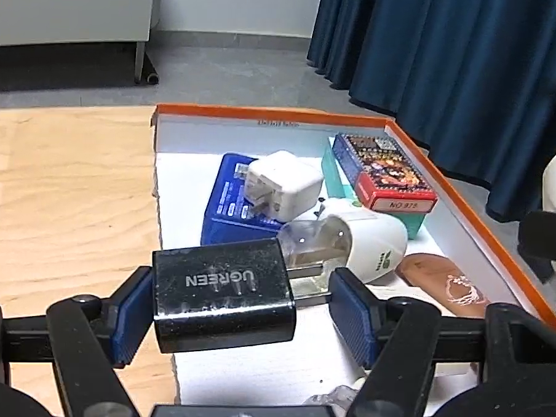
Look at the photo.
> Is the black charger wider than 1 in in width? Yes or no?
Yes
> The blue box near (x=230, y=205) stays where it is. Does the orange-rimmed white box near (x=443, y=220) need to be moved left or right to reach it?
Left
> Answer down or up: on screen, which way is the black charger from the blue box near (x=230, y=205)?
Down
